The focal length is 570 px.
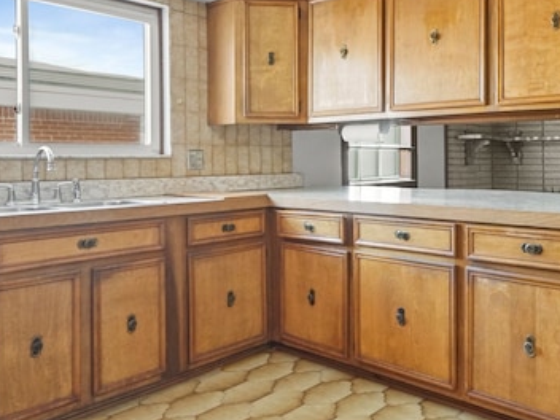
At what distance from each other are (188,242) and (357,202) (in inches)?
33.4

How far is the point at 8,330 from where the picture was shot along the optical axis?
2.37 m

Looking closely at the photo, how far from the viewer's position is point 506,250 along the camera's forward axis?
215 centimetres

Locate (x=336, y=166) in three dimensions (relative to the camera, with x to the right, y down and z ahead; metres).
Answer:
(0.42, -0.32, 4.13)

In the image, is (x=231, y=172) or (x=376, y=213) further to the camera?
(x=231, y=172)

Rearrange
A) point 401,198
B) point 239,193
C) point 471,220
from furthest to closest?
1. point 239,193
2. point 401,198
3. point 471,220

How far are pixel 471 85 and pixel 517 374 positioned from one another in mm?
1339

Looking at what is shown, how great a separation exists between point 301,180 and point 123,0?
5.21ft

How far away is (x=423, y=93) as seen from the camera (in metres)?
2.84

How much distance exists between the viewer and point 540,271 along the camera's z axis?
2.06 m

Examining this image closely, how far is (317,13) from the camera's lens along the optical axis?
10.9 ft

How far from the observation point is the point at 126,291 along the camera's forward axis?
269cm

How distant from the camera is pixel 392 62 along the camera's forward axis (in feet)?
9.77

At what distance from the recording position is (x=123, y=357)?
8.82ft

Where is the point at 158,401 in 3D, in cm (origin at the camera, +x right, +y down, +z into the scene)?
(-52, 84, 272)

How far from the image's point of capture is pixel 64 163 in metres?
3.09

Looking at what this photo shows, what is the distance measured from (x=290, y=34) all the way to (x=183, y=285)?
1599mm

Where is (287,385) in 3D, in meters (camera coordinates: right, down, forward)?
(0.05, 0.83, 2.79)

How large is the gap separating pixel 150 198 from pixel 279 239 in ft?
2.48

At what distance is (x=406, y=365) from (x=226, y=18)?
2231 millimetres

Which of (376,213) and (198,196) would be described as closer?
(376,213)

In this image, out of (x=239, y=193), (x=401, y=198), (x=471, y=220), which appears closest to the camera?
(x=471, y=220)

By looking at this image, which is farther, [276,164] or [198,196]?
[276,164]
